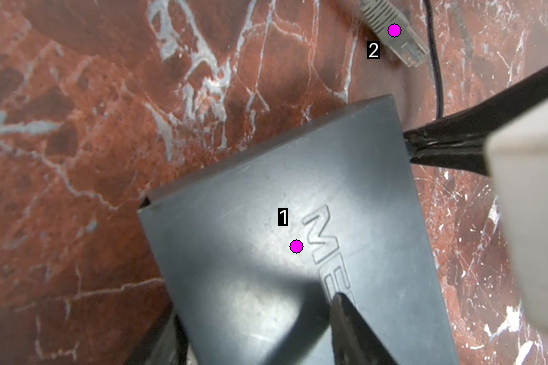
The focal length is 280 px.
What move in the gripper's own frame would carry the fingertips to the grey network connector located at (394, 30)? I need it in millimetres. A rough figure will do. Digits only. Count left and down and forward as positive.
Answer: (-66, -77, 83)
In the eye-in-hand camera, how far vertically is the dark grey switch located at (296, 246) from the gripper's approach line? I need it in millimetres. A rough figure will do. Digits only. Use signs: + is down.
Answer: -22
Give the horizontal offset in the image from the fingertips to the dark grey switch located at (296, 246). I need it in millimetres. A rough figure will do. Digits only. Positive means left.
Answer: -12
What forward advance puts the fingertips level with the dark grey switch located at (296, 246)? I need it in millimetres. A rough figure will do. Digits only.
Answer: 5
